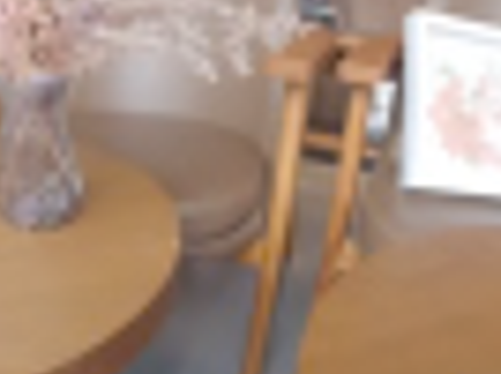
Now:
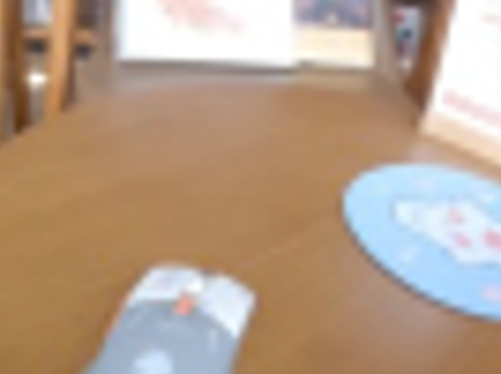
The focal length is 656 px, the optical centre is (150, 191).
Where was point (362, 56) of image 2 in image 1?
out of view
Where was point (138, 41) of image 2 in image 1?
[420, 171]
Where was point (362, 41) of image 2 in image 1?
out of view
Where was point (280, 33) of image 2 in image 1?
out of view
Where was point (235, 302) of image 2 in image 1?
out of view
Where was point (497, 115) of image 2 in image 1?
out of view
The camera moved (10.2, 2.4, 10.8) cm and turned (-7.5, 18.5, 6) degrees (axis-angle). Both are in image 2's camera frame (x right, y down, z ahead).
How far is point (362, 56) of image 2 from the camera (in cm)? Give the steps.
In image 1: out of view, so can't triangulate
Depth ≈ 104.1 cm
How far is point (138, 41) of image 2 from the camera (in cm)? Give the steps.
In image 1: (420, 171)
Lens distortion: too large to triangulate
Depth ≈ 93.9 cm
